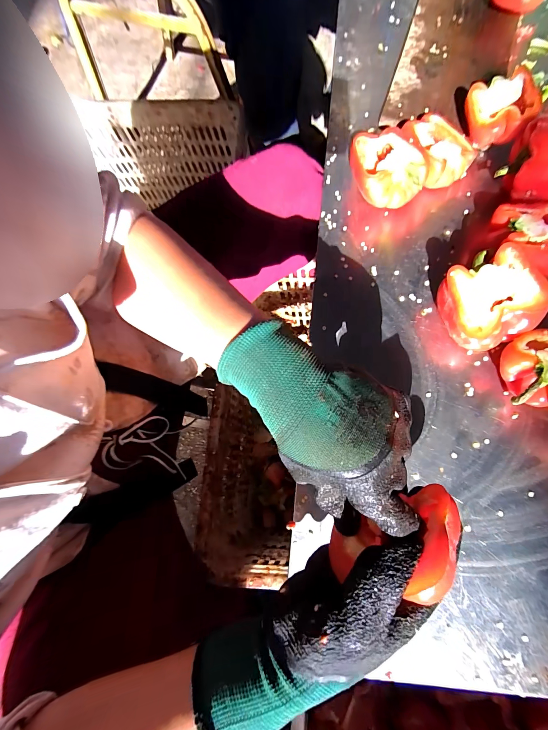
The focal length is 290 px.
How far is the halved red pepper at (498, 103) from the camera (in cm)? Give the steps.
Edges: (466, 121), (540, 94)
Actual span ~ 10.6 cm
Span in the image = sqrt((540 - 466)**2 + (121 - 94)**2) = 79 px
Distance from the camera = focal length * actual span / span in the image = 290 * 10.6 / 79 = 38.9 cm
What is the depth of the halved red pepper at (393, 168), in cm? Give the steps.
Edges: (389, 126), (389, 209)
Actual span ~ 11.1 cm
Span in the image = 209 - 126 = 83 px
Distance from the camera = focal length * actual span / span in the image = 290 * 11.1 / 83 = 38.8 cm
